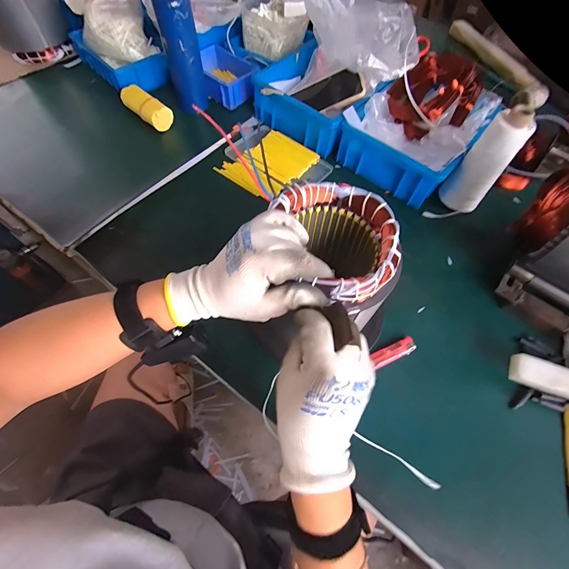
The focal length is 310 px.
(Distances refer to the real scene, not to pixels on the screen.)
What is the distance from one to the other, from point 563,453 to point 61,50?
1.207 m

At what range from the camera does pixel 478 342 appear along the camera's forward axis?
0.441m

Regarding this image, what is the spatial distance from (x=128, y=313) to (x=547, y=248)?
1.630 feet

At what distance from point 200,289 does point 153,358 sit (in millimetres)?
112

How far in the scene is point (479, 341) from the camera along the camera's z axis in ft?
1.449

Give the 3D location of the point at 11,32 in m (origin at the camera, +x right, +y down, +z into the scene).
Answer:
(-0.609, -0.562, 0.682)

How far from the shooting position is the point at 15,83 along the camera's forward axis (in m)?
0.672

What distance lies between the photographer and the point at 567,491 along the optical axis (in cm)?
36.9

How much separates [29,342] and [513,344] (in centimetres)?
57.9

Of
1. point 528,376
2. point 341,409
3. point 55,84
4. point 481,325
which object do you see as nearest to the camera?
point 341,409

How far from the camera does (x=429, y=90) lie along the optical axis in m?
0.618

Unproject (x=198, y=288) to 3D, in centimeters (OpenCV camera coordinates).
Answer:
(-7.9, 0.4, 28.1)

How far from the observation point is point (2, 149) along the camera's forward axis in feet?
2.004

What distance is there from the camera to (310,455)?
229mm

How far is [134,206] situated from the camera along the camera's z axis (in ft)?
1.705

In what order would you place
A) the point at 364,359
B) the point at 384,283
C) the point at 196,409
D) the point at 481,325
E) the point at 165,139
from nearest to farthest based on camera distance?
the point at 364,359, the point at 384,283, the point at 481,325, the point at 165,139, the point at 196,409

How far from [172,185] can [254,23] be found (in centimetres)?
41.3

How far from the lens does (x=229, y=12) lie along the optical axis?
0.631m

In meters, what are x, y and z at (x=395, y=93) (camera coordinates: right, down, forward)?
(0.220, -0.378, 0.603)

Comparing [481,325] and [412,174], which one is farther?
[412,174]

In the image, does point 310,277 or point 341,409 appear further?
point 310,277

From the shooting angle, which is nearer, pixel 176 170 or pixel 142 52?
pixel 176 170

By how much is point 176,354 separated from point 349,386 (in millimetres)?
199
